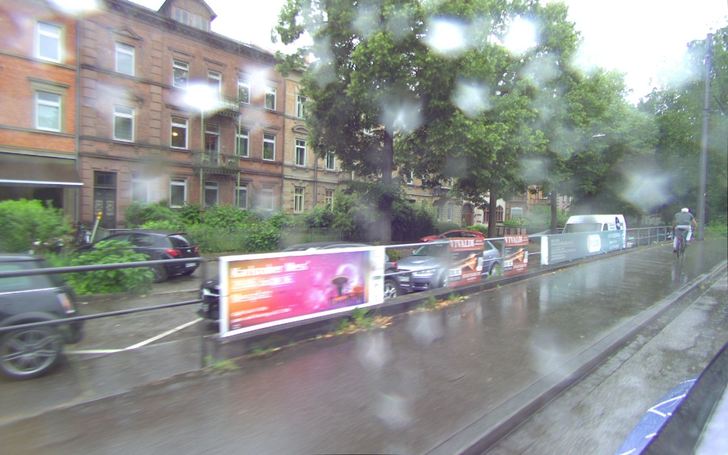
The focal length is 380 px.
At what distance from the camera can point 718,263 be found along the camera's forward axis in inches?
436

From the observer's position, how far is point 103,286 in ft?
30.3

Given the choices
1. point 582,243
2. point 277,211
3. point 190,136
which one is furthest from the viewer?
point 277,211

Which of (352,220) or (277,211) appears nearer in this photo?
(352,220)

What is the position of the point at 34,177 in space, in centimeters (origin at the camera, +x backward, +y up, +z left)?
(-1697, 197, 1464)

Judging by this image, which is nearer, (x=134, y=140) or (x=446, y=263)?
(x=446, y=263)

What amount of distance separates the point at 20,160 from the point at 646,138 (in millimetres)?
40396

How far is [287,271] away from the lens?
4.37 metres

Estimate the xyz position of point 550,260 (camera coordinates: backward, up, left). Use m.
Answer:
(-9.41, -0.90, -4.78)

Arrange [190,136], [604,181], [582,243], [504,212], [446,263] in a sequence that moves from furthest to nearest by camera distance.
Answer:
[504,212]
[604,181]
[190,136]
[582,243]
[446,263]

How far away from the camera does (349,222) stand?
23.8 m

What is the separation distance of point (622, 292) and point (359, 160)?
41.5 feet

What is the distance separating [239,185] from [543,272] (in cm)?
2279

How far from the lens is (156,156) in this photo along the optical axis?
22.6 meters

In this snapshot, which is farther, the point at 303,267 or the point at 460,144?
the point at 460,144

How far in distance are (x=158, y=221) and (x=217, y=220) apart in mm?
5633

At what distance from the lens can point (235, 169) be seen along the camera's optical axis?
80.6 ft

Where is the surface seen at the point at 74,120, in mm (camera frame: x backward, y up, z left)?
(-19996, 5229, 15102)

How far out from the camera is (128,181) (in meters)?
21.7

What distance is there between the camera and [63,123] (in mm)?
19695

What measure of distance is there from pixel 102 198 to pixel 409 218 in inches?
766

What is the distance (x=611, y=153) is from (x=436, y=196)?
16334 millimetres

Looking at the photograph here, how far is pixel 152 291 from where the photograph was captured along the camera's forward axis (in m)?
10.1
